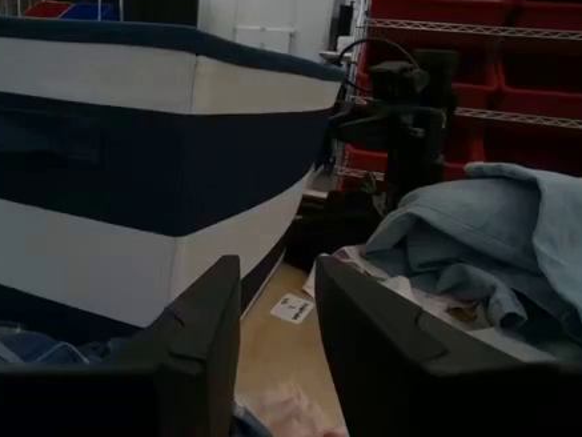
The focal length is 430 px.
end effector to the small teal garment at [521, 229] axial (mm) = 300
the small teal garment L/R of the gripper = right
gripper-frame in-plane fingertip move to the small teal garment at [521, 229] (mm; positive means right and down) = (271, 118)
